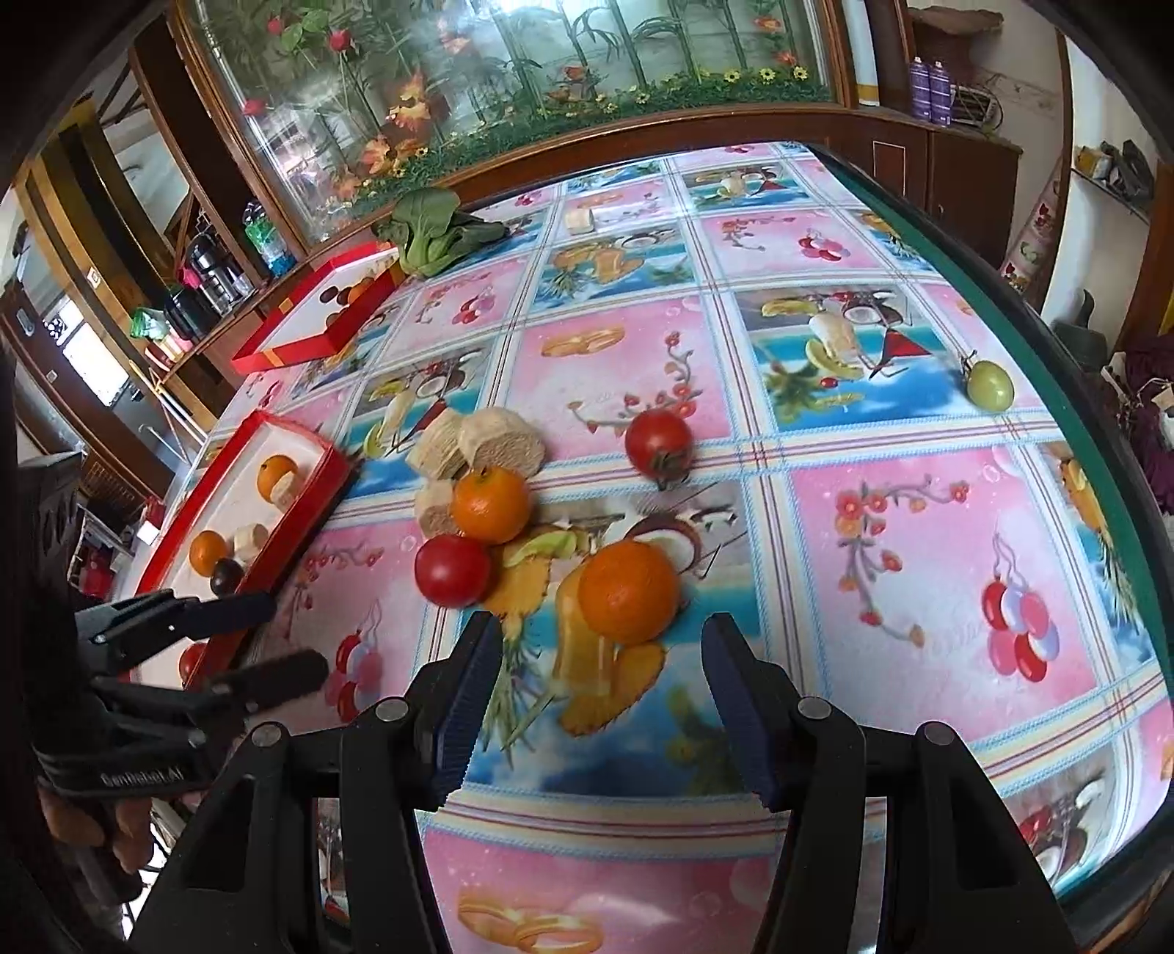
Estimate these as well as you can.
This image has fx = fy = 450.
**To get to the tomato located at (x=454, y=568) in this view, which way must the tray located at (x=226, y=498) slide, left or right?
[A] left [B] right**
B

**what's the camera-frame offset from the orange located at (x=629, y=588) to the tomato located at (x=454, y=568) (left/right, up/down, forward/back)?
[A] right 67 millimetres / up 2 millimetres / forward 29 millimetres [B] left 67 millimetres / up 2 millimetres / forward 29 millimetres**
B

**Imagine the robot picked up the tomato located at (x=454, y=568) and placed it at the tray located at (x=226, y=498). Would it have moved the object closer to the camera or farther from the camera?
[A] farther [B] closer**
A

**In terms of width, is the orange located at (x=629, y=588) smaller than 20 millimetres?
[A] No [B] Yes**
A

